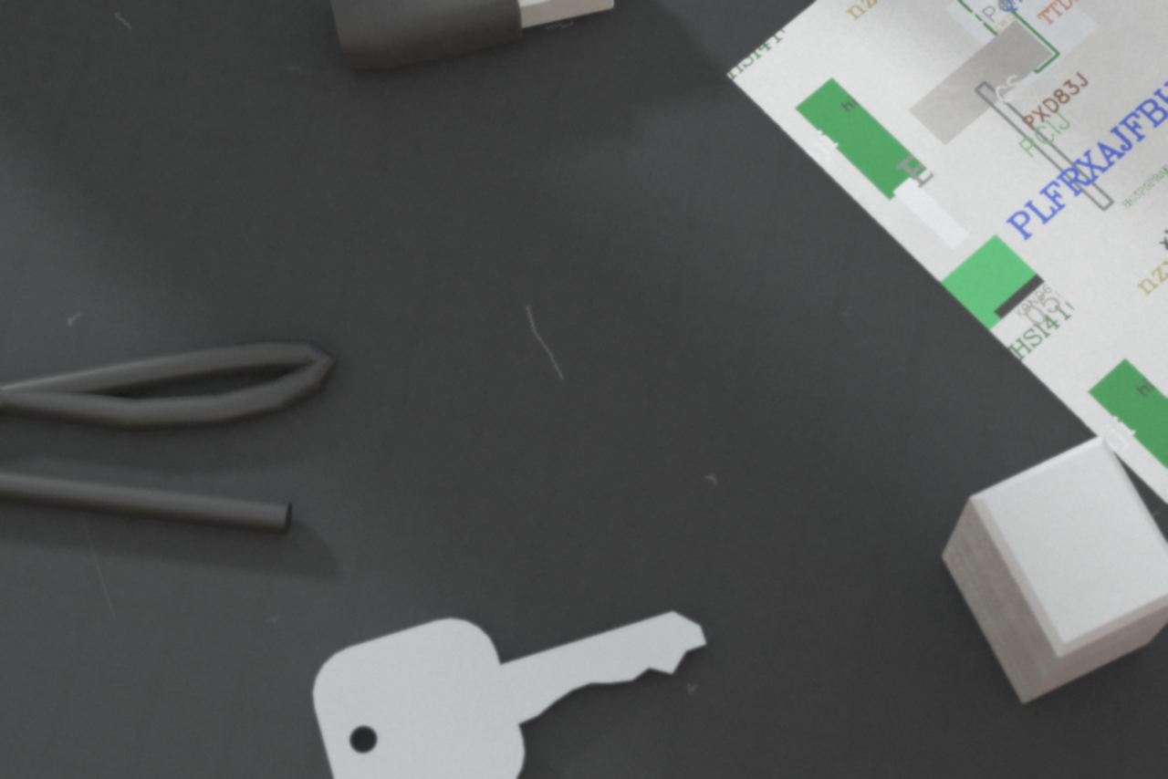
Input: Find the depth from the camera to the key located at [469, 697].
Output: 317 mm
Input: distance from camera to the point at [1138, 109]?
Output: 349 mm
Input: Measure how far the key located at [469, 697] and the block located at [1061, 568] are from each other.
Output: 84 mm
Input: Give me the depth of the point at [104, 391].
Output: 334 mm
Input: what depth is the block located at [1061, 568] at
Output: 293 mm
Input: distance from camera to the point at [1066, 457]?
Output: 299 mm
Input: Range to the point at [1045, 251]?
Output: 342 mm
